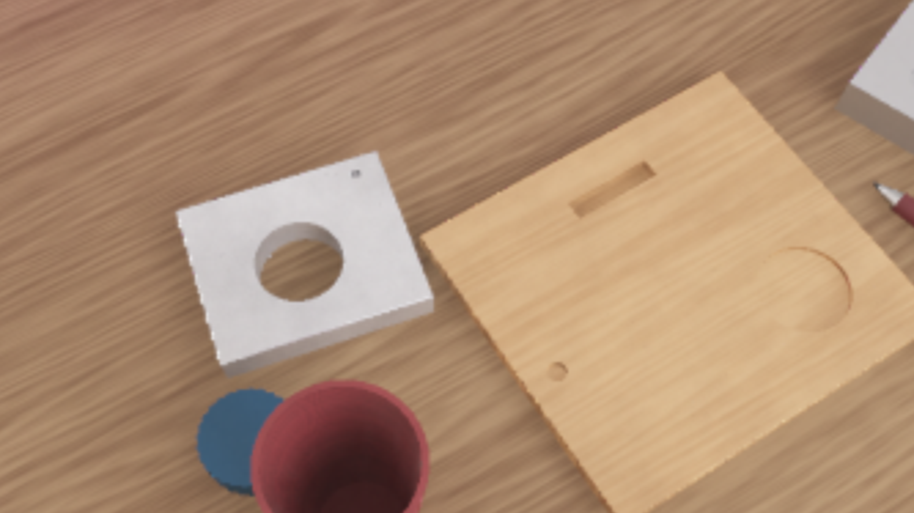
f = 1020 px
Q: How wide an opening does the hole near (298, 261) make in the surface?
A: 46mm.
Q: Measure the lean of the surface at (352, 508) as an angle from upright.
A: 90 degrees.
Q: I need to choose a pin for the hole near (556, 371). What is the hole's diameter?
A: 11mm.
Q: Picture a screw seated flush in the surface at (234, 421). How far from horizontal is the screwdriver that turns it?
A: 90 degrees.
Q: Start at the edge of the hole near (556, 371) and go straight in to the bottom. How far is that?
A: 5mm.
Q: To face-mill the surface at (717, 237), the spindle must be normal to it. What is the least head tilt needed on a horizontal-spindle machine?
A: 90 degrees.
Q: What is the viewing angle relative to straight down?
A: 28 degrees.
